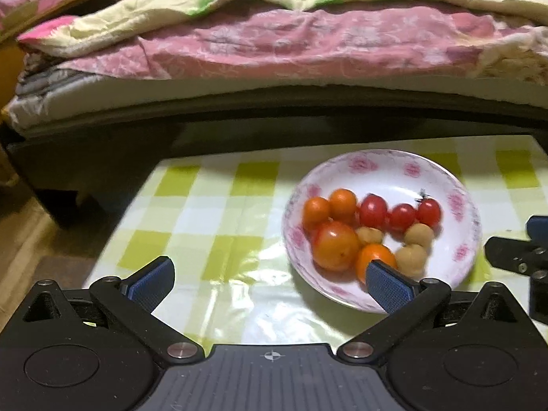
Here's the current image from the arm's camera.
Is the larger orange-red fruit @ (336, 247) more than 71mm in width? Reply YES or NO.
NO
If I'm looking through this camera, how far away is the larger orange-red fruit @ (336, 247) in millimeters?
234mm
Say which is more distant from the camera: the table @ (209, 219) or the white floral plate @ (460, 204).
the table
